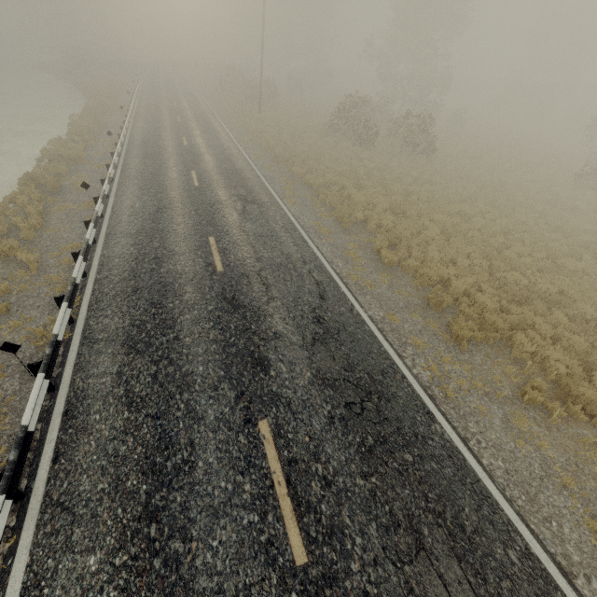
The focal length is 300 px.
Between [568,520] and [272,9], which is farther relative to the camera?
[272,9]

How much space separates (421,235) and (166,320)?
10.9 meters

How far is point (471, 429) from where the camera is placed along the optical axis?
639 cm

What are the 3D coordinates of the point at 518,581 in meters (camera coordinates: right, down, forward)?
(3.23, 4.16, 4.39)

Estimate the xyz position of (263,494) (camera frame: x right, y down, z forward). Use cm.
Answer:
(-57, 319, 485)

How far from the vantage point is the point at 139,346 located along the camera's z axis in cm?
694

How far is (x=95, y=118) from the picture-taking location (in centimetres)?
2341

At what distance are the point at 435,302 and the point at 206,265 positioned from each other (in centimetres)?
724

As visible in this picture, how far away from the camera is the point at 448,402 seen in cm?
684

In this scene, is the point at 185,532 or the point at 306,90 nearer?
the point at 185,532

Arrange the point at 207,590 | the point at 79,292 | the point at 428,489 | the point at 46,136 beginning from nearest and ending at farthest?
the point at 207,590 → the point at 428,489 → the point at 79,292 → the point at 46,136

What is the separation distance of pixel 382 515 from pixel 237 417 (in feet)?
9.78

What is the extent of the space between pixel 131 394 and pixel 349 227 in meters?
10.6

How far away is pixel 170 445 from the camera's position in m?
5.32

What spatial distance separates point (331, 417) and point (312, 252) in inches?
256

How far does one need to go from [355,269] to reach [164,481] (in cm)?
827

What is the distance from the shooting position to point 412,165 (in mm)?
21781

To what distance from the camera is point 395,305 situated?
30.9ft

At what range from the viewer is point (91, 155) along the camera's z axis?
685 inches

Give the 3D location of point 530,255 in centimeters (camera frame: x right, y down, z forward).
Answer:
(1005, -188, 1294)

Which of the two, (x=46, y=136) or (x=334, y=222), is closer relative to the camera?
(x=334, y=222)

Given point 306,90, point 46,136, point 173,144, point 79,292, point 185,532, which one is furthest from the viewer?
point 306,90
